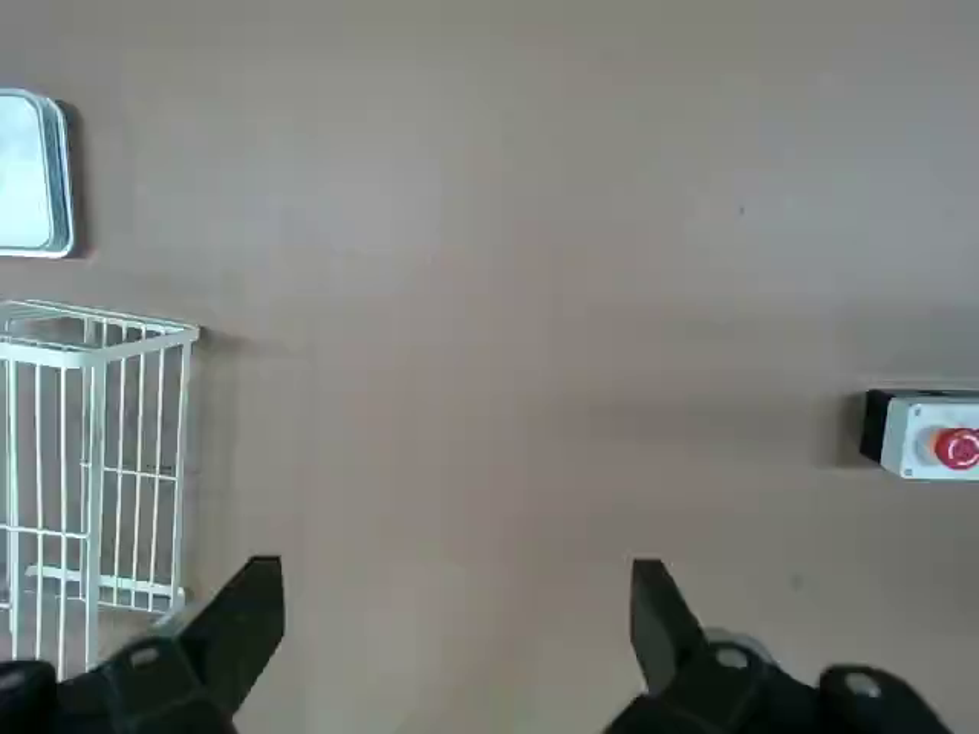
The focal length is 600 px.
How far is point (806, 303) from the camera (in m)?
0.580
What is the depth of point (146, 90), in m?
0.556
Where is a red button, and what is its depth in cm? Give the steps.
Pixel: (956, 444)
Edge pixels: (956, 428), (956, 470)
Size in pixels = 470 - 428 = 42 px
Physical size ≈ 3.7 cm
Distance from the camera = focal length × physical size / size in pixels = 600 × 3.7 / 42 = 52.9 cm
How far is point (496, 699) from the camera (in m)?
0.671
